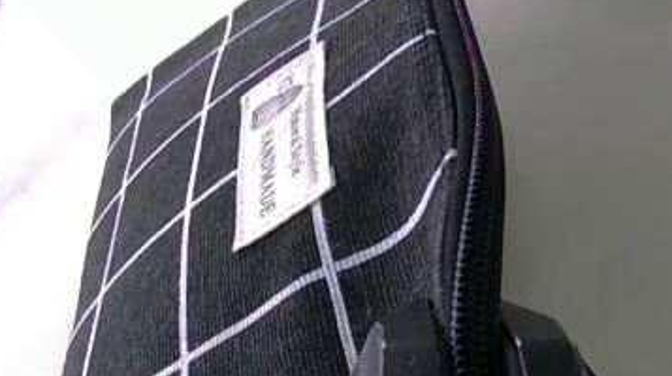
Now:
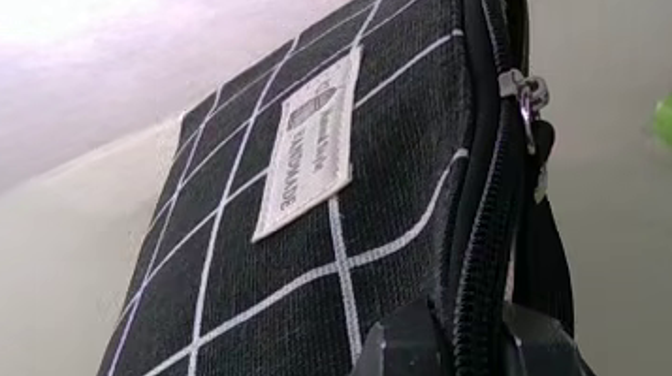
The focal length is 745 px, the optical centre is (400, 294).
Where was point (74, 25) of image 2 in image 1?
out of view
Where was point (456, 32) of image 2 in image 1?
moved
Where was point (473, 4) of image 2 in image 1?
moved
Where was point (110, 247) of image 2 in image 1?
hidden
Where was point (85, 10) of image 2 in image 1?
out of view
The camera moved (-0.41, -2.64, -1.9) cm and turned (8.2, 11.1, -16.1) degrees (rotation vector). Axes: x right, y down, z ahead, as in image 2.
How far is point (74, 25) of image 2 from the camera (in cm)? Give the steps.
Same point in image 1: out of view, so can't triangulate
Depth by eye ≈ 43.7 cm
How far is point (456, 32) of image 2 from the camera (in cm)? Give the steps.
Same point in image 1: it moved, so can't triangulate
Depth by eye ≈ 14.4 cm
